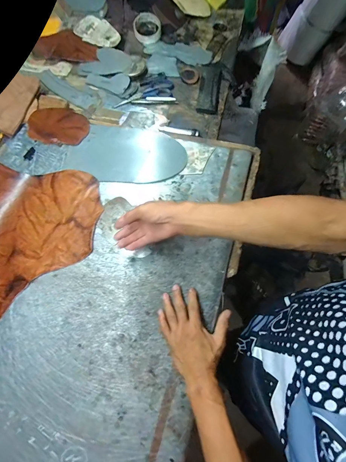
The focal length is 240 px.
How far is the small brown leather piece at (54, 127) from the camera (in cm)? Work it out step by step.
Edges: (27, 124), (90, 128)
Actual size ~ 16.7 cm
Apparent size = sqrt((90 - 27)**2 + (128 - 124)**2) = 63 px
Depth = focal length * actual size / apparent size = 240 * 16.7 / 63 = 63.6 cm
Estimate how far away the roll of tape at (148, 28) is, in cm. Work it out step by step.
Edges: (145, 11), (145, 45)
Actual size ~ 10.5 cm
Apparent size = 45 - 11 = 34 px
Depth = focal length * actual size / apparent size = 240 * 10.5 / 34 = 74.1 cm
